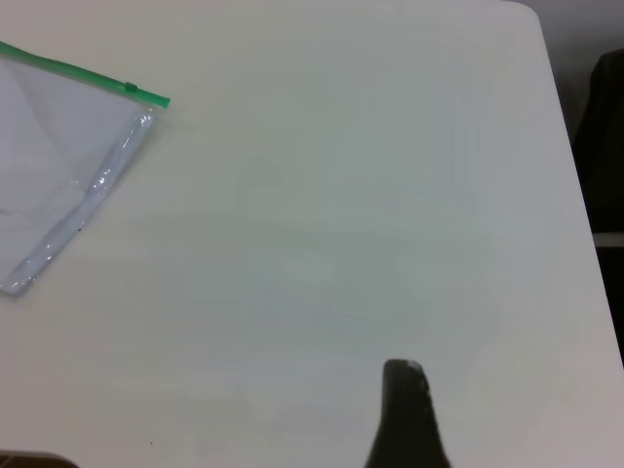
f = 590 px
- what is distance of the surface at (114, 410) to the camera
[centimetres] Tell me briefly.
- 45.1 centimetres.
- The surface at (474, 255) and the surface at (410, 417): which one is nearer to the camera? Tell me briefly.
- It's the surface at (410, 417).
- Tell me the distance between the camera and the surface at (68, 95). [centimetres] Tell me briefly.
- 60.6 centimetres from the camera.
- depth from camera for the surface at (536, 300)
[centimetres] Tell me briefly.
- That's 51.1 centimetres.
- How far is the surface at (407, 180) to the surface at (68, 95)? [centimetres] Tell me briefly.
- About 35.1 centimetres.
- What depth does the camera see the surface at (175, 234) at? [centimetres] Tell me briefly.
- Somewhere near 53.1 centimetres.
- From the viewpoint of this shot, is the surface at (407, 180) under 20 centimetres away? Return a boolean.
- false
